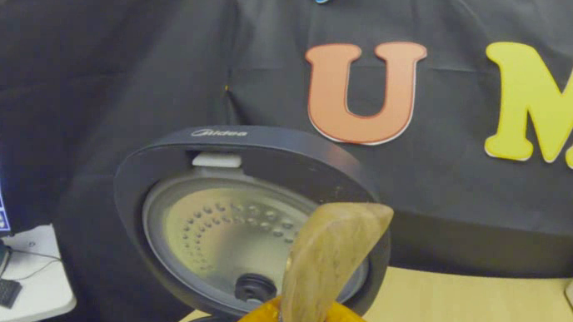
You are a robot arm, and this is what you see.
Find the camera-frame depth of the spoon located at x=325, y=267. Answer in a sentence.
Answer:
In camera coordinates, the spoon located at x=325, y=267 has a depth of 3.6 in.
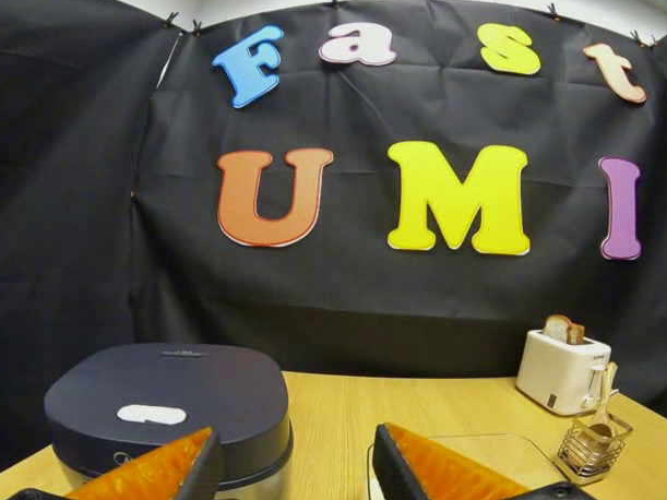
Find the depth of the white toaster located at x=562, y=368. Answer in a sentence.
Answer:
In camera coordinates, the white toaster located at x=562, y=368 has a depth of 19.2 in.
